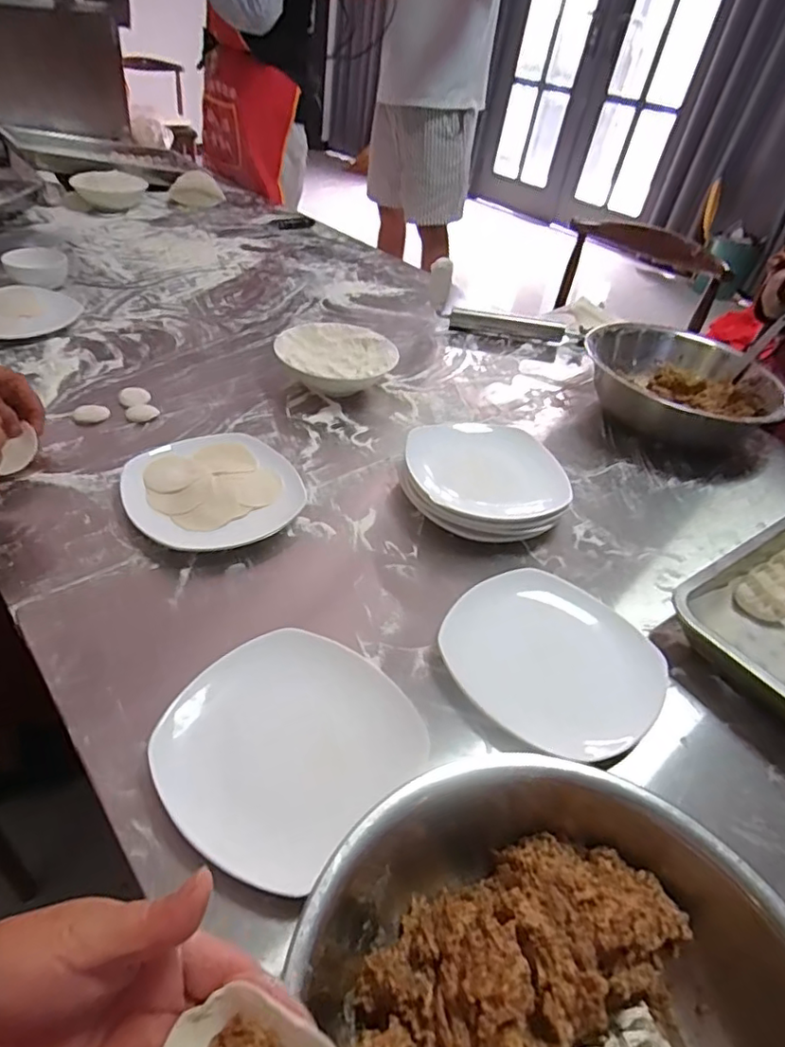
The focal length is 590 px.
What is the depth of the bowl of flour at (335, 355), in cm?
85.9
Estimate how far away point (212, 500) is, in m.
0.635
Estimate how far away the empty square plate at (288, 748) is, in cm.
44.0
